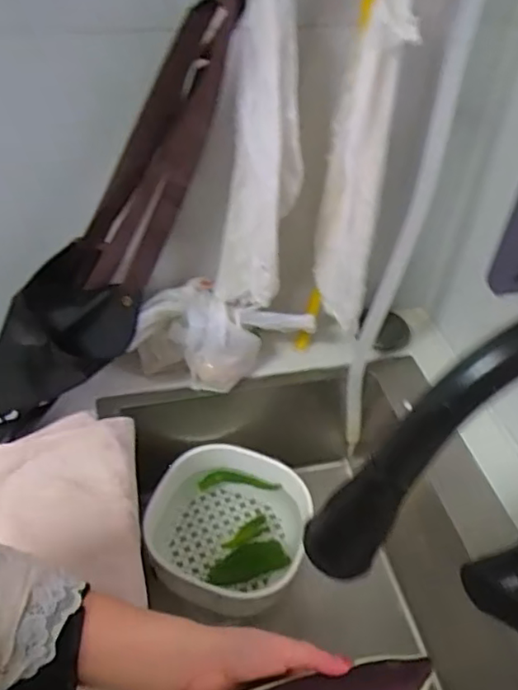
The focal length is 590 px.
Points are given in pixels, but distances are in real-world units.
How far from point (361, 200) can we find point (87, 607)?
0.46 metres

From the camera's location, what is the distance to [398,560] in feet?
2.50

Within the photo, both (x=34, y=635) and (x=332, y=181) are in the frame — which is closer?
(x=34, y=635)

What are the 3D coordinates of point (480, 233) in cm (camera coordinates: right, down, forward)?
(26.6, -13.4, 72.2)

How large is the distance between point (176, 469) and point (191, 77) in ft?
1.63

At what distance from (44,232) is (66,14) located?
403 millimetres

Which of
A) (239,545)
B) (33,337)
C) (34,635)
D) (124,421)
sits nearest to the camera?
(34,635)

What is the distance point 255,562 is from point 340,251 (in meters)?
0.40

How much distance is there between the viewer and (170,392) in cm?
73.7

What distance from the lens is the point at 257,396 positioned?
0.77 m

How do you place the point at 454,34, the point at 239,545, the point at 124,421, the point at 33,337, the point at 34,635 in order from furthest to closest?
the point at 239,545 → the point at 124,421 → the point at 33,337 → the point at 454,34 → the point at 34,635

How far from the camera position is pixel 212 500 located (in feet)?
2.66

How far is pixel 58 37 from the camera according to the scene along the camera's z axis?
507 millimetres

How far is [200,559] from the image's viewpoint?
2.491ft

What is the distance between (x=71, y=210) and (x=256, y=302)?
0.31 m

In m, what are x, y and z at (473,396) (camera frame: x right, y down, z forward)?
(0.109, 0.026, 0.305)

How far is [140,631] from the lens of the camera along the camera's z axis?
0.39 meters

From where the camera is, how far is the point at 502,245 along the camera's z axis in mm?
642

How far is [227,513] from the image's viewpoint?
80.3cm

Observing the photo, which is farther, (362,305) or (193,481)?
(193,481)

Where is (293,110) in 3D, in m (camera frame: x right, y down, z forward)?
(0.031, -0.213, 0.537)

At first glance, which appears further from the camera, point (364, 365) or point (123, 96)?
point (364, 365)

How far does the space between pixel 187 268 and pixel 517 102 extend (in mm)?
385
